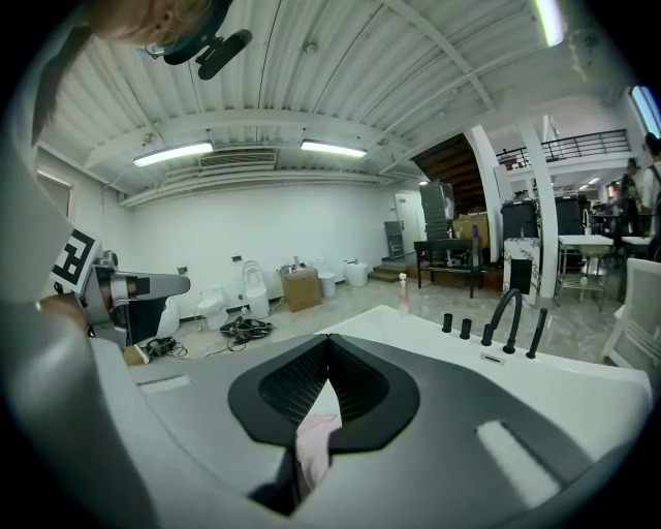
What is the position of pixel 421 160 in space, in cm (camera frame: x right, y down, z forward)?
(210.6, -227.7, 300.6)

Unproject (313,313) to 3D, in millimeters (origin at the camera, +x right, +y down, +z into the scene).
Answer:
(-291, 883, 2389)

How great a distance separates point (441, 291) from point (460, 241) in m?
0.892

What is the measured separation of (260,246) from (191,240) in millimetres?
1374

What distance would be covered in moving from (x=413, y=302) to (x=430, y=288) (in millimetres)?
619

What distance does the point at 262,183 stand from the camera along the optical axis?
112.44 inches

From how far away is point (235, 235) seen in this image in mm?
2738

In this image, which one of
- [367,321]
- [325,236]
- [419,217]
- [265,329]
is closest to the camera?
[367,321]

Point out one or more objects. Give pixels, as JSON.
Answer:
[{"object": "pink cloth", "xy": [314, 439]}]

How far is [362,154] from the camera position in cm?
240.3

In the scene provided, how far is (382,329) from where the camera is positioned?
33.28 inches

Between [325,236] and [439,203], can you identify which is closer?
[439,203]

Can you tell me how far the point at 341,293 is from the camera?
121.59 inches

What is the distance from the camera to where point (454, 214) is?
8.756ft

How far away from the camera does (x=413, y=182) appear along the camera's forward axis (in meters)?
4.765

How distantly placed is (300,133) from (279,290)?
293.0 cm

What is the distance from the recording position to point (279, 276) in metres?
3.132

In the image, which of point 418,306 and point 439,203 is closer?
point 418,306
